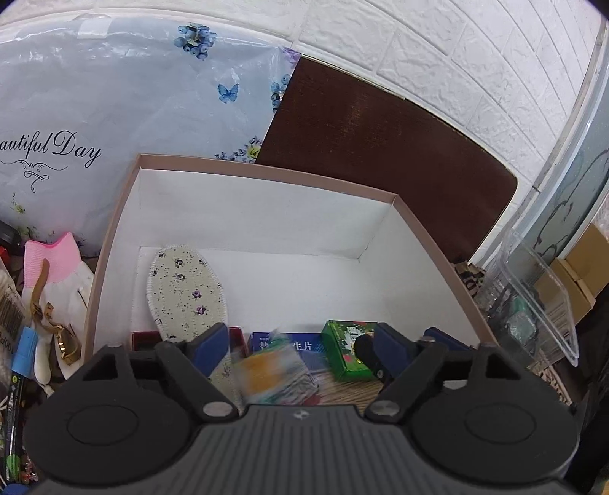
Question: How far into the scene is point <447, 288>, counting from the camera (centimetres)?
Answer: The camera is 26.0 centimetres from point <447, 288>.

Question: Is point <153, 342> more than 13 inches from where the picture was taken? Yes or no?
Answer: No.

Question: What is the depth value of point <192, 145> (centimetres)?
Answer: Point <192, 145> sits about 22.9 centimetres away.

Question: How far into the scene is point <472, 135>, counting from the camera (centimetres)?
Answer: The camera is 36.4 centimetres from point <472, 135>.

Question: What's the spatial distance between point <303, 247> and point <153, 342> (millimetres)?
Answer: Looks like 216 millimetres.

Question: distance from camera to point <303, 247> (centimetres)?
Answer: That's 36.0 centimetres.

